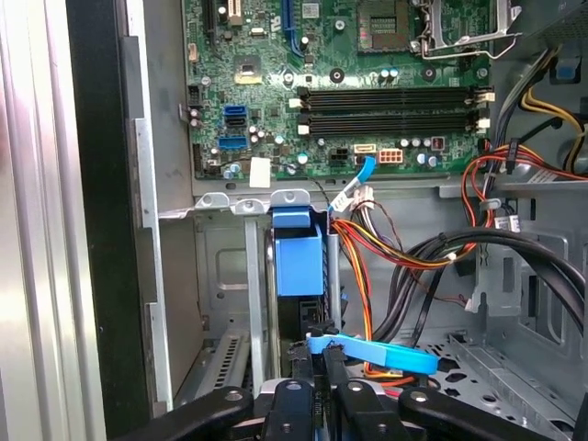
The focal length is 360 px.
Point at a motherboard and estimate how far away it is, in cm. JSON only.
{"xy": [313, 86], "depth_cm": 29.4}
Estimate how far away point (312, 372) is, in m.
0.135
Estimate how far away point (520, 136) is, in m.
0.311
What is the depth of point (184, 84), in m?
0.289
